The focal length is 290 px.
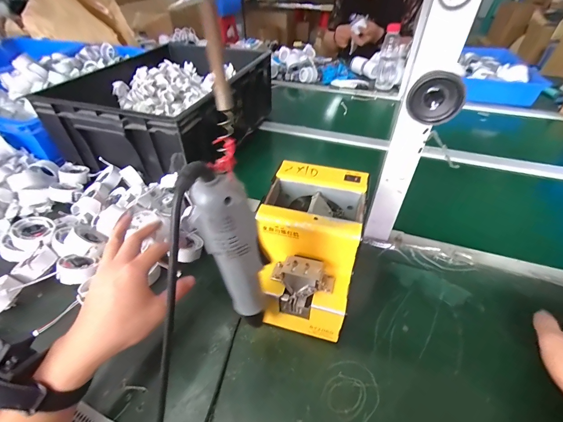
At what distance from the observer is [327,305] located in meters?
0.327

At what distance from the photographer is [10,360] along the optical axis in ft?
0.827

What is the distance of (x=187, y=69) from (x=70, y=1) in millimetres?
746

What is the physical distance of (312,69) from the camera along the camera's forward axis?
1055 mm

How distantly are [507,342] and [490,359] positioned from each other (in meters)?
0.036

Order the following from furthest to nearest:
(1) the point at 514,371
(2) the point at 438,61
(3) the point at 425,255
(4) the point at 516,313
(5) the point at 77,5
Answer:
(5) the point at 77,5
(3) the point at 425,255
(4) the point at 516,313
(1) the point at 514,371
(2) the point at 438,61

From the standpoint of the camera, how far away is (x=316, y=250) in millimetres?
349

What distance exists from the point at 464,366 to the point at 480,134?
954 mm

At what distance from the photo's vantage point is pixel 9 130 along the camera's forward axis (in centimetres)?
60.1

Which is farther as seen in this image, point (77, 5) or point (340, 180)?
point (77, 5)

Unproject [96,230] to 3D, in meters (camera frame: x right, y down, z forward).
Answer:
(-0.298, 0.032, 0.465)

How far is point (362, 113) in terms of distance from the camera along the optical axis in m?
1.049

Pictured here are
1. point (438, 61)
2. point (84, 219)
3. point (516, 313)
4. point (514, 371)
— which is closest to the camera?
point (438, 61)

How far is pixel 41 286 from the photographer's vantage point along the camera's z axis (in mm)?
425

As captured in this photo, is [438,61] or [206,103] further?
[206,103]

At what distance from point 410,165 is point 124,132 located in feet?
1.613

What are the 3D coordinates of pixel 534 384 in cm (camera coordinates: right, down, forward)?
(28.3, 19.4, 32.2)

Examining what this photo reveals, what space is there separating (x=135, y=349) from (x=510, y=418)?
0.425 metres

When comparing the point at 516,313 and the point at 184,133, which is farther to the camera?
the point at 184,133

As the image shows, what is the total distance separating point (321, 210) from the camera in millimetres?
378

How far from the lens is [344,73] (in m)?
1.101

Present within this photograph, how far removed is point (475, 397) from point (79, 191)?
707 mm

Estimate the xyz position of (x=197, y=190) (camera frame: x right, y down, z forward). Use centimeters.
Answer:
(-5.8, -1.4, 19.9)
